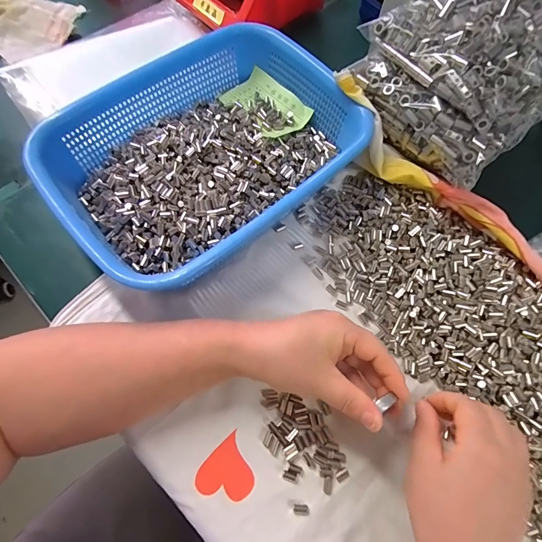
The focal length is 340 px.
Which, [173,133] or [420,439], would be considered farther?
[173,133]

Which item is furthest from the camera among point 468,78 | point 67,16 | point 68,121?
point 67,16

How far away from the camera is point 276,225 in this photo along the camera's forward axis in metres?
0.353

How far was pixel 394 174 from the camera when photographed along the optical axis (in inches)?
13.78

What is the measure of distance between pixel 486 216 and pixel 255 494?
323 mm

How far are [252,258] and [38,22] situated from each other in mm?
420

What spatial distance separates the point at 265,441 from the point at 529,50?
38.5cm

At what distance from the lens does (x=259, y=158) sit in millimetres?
351

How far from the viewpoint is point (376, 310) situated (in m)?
0.330

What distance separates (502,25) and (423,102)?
0.081 meters

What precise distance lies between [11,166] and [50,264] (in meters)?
0.140

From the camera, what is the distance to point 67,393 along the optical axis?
0.241 meters

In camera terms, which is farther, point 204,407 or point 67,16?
point 67,16

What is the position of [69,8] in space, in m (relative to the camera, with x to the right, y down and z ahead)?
(-0.285, -0.370, 0.487)

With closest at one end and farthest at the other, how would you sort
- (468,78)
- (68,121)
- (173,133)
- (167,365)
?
(167,365)
(468,78)
(68,121)
(173,133)

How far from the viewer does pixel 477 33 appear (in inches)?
11.30

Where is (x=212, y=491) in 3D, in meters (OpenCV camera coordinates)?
(-0.045, 0.171, 0.268)

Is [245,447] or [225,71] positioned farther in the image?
[225,71]

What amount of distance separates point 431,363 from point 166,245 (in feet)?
0.860

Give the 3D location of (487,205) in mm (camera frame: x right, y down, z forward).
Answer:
(207, -62, 330)

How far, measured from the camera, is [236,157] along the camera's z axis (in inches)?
13.53

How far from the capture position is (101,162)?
1.189 feet

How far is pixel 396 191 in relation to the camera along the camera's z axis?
36.8cm
